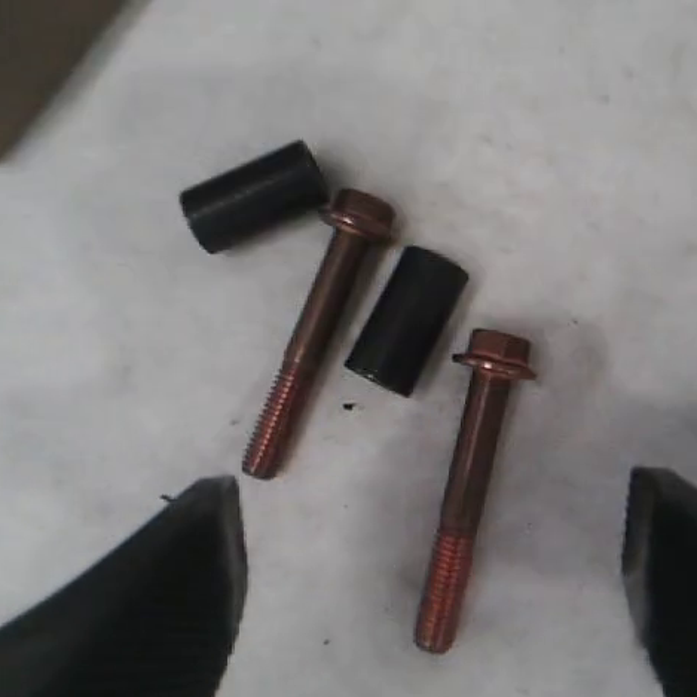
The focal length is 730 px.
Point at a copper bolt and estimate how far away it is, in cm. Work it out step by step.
Location: (360, 216)
Endpoints: (276, 474), (366, 194)
Span in the image = √((366 − 276)² + (474 − 194)²) = 294 px
True span ≈ 7.0 cm
Depth = focal length × true span / span in the image = 730 × 7.0 / 294 = 17.4 cm
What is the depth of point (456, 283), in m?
0.17
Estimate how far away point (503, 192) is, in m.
0.18
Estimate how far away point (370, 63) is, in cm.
19.1
